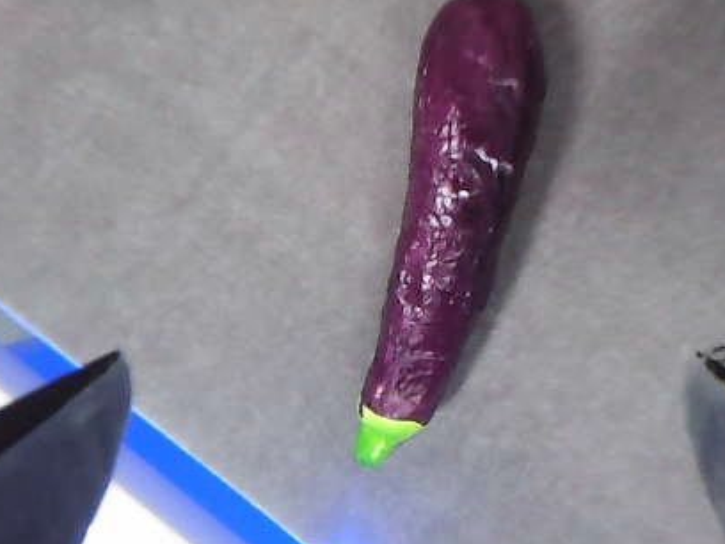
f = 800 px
- What's the z-distance of the spot at (370,436) from the camera?
- ~29.5 centimetres
- Depth of the spot at (393,125) from the viewer?
- ~28.8 centimetres
- Tell me if the eggplant seen at (455,201) is nearer to the camera than 53 centimetres.
- Yes
